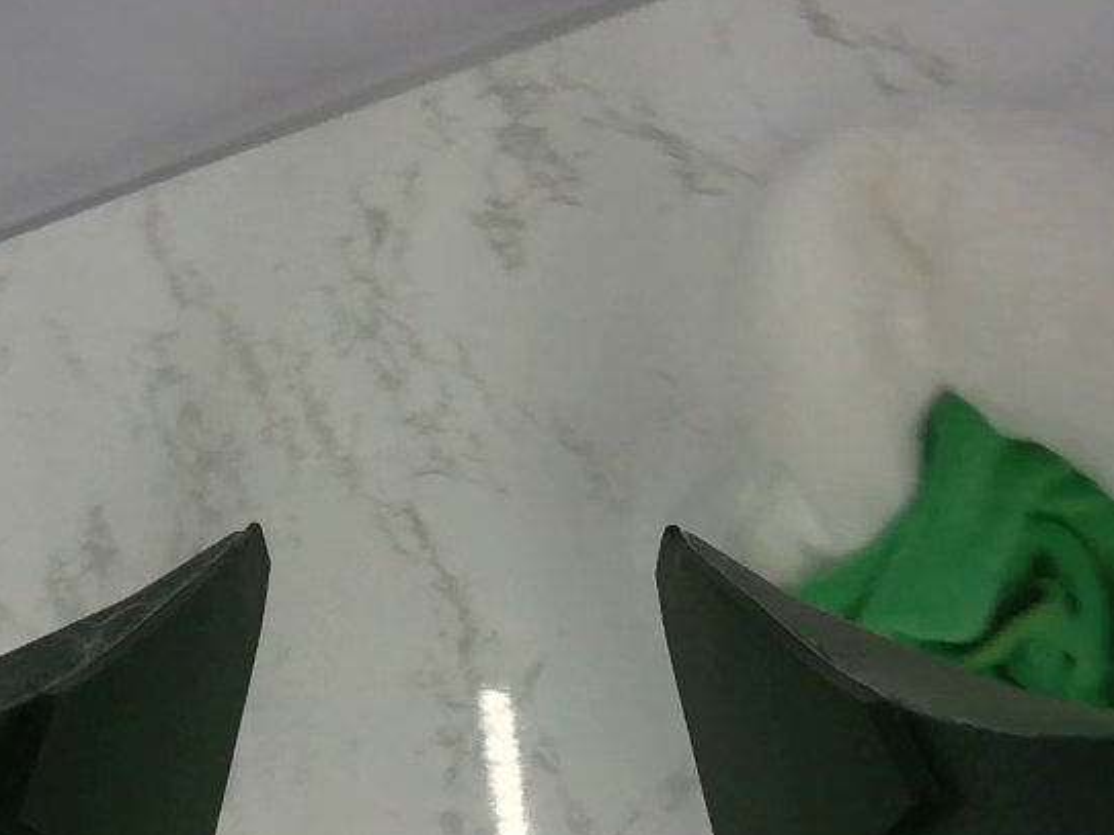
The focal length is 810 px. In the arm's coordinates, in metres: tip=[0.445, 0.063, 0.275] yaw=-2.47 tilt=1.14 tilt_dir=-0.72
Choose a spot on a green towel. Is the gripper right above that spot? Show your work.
Green towel: pixel (998, 575)
Spot straight below the gripper: (662, 603)
Gap right in the image ≈ 0.121 m
Gap up in the image ≈ 0.002 m
Image right, in the arm's axes = (cos(yaw), sin(yaw)) = (cos(-2.47), sin(-2.47)) = (-0.783, -0.622)
Image up, in the arm's axes = (-sin(yaw), cos(yaw)) = (0.622, -0.783)
Move = gap right × image right + gap up × image up = 0.121 × (-0.783, -0.622) + 0.002 × (0.622, -0.783) = (-0.093, -0.077) m
Target = tip + move = (0.445, 0.063) + (-0.093, -0.077) = (0.352, -0.014) m
Distance to move = √((-0.093)² + (-0.077)²) = 0.121 m
Lined up (within 0.02 m)? 0.121 ≥ 0.02, so no
